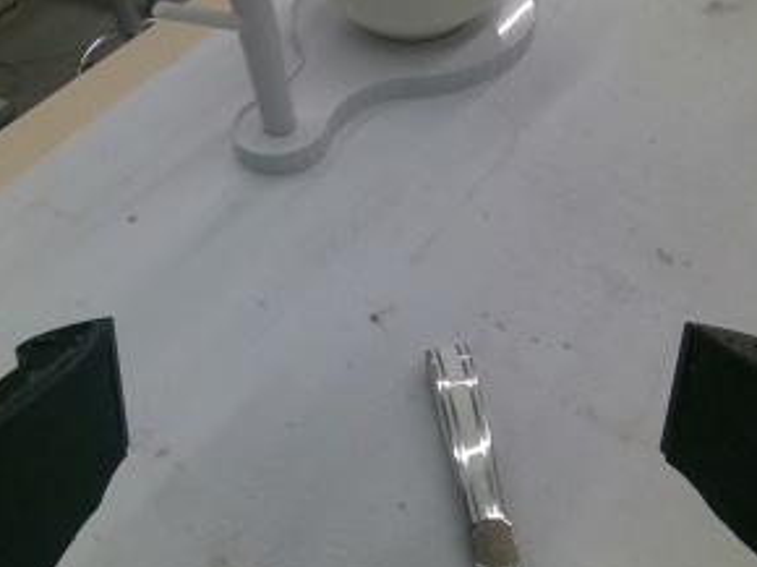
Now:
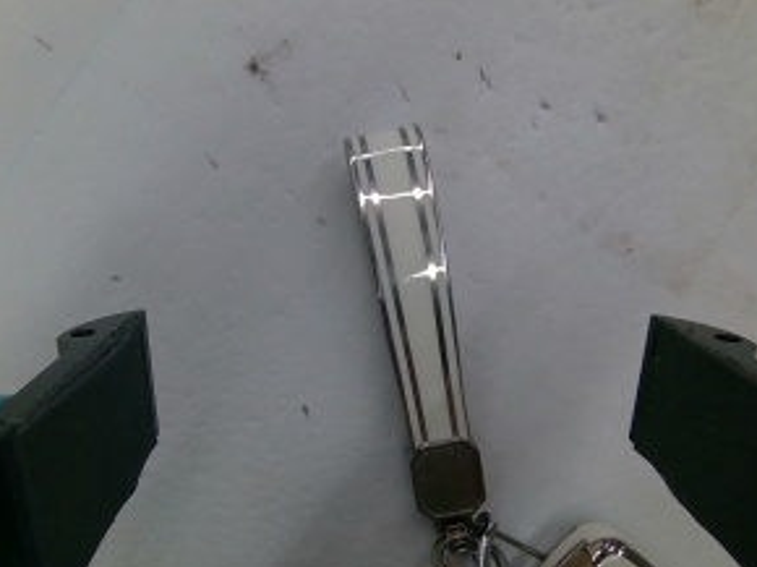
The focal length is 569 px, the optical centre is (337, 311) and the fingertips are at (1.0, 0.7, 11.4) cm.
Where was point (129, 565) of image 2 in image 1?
out of view
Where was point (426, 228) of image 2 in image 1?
[475, 401]
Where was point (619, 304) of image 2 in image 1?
[592, 447]
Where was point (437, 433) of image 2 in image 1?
[487, 513]
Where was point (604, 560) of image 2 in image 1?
out of view
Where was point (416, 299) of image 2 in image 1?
[469, 437]
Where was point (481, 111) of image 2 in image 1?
[499, 342]
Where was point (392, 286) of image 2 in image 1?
[457, 432]
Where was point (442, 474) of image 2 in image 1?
[492, 540]
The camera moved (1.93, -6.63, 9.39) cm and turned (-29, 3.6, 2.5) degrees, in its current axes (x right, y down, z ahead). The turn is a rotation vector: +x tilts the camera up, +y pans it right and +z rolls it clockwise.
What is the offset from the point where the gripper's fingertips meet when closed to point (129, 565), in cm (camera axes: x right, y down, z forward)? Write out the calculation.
In image 1: out of view, so can't triangulate
Estimated depth ≈ 13.9 cm
Right of the camera = (x − centre x) × depth / focal length = (129 − 337) × 13.9 / 569 = -5.1 cm
Down from the camera = (y − centre y) × depth / focal length = (565 − 311) × 13.9 / 569 = 6.2 cm
Offset = (right, down, depth) − fingertips = (-5.1, 6.2, 13.9) − (1.0, 0.7, 11.4) = (-6.1, 5.5, 2.5) cm
Between the fingers? no
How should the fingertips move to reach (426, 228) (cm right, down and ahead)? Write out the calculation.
In image 1: (475, 401)
Lens distortion: small
Corrected for the turn = (475, 401) rotated by (29, -3.6, -2.5) degrees = (441, 99)
Shift in y = 99 − 228 = -129 px
Pixels from centre = 99 − 311 = -212 px
Depth = (focal length × move down − pixels from centre × move ahead) / shift = (569 × (-6.63) − (-212) × 9.39) / (-129) = (-3772.47 − (-1990.68)) / (-129) = -1781.79 / (-129) = 13.8 cm
Right of the camera = (x − centre x) × depth / focal length = (426 − 337) × 13.8 / 569 = 2.2 cm
Down from the camera = (y − centre y) × depth / focal length = (228 − 311) × 13.8 / 569 = -2.0 cm
Offset = (right, down, depth) − fingertips = (2.2, -2.0, 13.8) − (1.0, 0.7, 11.4) = (1.2, -2.7, 2.4) cm
Between the fingers? no
